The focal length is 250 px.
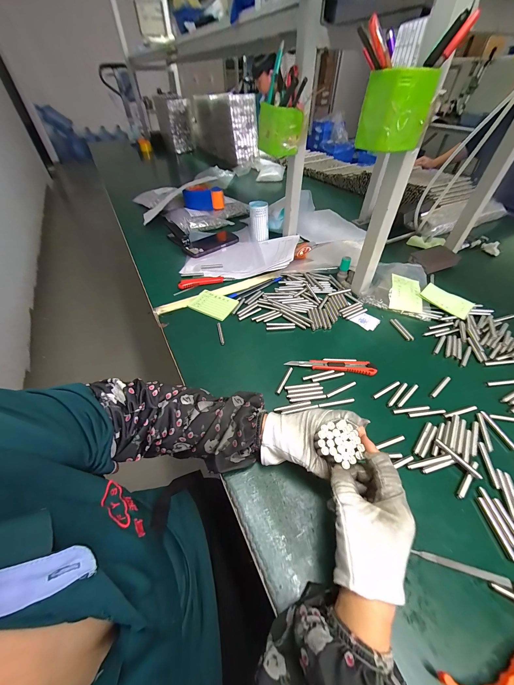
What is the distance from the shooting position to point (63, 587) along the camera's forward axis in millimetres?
155

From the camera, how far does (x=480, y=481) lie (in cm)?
31.7

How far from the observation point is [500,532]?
0.285 metres

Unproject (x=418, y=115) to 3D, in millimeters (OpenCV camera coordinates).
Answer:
(223, -312, 348)

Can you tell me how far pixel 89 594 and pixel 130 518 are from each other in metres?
0.091

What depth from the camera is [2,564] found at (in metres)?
0.135

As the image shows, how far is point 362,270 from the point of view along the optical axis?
572mm

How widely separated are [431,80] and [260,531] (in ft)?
1.949

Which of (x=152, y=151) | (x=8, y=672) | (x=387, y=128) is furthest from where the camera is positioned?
(x=152, y=151)

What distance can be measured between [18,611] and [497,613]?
1.313 feet

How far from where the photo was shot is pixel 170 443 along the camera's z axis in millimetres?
320

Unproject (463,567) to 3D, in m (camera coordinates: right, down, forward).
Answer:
(0.217, 0.237, 0.267)

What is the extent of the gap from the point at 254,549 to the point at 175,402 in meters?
0.187

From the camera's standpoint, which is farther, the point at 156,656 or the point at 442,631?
the point at 442,631

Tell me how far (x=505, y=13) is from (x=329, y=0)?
310mm

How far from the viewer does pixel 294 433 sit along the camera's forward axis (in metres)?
0.301

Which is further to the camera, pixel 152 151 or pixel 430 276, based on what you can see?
pixel 152 151

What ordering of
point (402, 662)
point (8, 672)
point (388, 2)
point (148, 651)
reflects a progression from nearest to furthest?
point (8, 672), point (148, 651), point (402, 662), point (388, 2)

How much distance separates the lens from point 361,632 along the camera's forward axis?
18.7 centimetres

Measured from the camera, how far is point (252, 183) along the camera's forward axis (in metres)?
1.424

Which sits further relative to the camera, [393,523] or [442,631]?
[442,631]

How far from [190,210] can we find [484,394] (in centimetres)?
95.8

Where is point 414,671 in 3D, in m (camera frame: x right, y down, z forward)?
(0.140, 0.292, 0.225)
